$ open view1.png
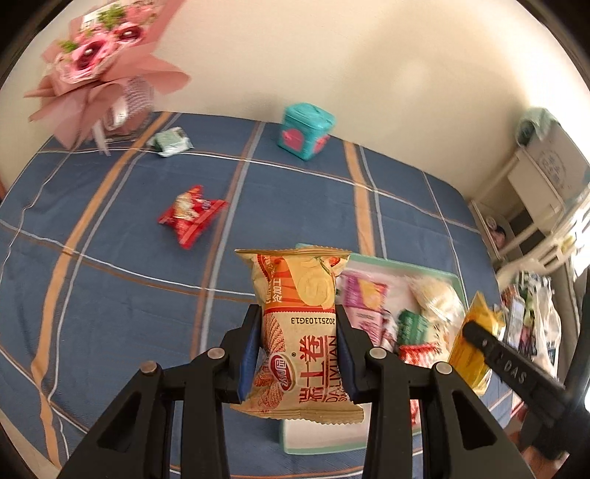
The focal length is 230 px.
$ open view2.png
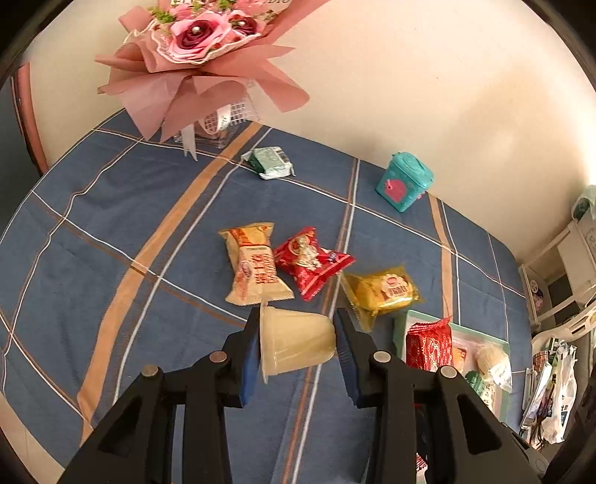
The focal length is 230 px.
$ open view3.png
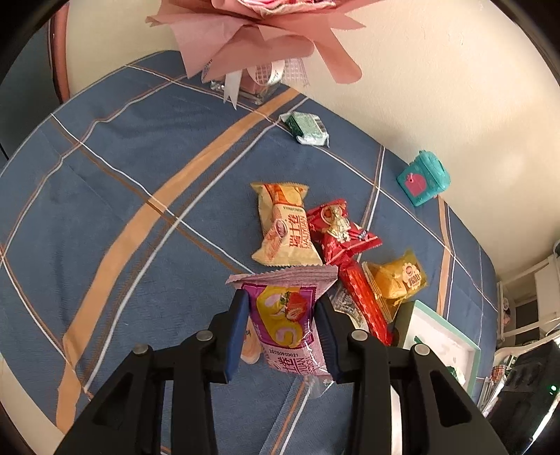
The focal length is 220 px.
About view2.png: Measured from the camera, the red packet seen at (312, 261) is 10 inches away.
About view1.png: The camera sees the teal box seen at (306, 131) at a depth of 14 inches.
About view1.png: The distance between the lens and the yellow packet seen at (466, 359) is 6 inches.
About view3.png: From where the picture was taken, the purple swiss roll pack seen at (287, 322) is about 4 inches away.
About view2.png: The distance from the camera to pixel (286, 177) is 14 inches.
